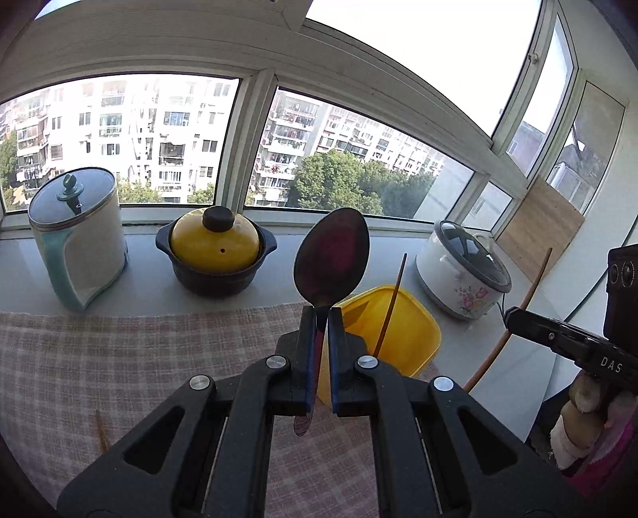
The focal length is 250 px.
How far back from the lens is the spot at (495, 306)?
roughly 679 mm

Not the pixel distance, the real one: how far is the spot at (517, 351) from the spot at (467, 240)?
roughly 415 mm

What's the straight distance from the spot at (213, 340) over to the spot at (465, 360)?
roughly 513 mm

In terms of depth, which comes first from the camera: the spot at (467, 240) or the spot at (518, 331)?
the spot at (518, 331)

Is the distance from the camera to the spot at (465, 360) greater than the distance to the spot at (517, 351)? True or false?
false

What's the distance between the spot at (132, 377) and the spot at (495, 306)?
roughly 968 mm

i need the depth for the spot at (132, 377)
roughly 217 mm

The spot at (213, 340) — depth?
roughly 313 mm

